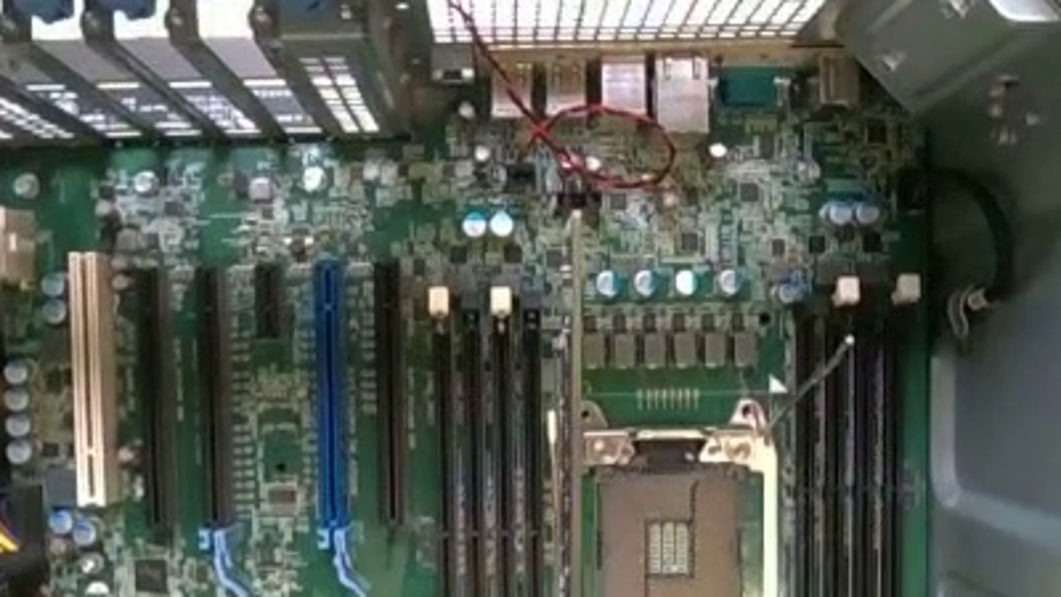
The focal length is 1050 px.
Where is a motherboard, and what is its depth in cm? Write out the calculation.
Position in the image: (420, 433)
Opposite edges: (45, 536), (925, 433)
Size in the image = sqrt((925 - 45)^2 + (536 - 433)^2) = 886 px
Physical size: about 30.8 cm
Depth = focal length * physical size / size in the image = 1050 * 30.8 / 886 = 36.5 cm
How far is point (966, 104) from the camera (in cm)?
31.8
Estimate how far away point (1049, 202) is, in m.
0.281
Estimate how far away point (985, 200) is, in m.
0.308
